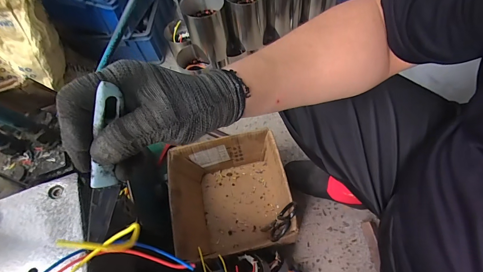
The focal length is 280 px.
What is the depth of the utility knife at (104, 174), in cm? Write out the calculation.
Edges: (111, 83), (102, 242)
True span across the view ≈ 13.9 cm
Span in pixels = √((111 − 102)² + (242 − 83)²) = 159 px
Depth = focal length × true span ÷ span in pixels = 280 × 13.9 ÷ 159 = 24.5 cm
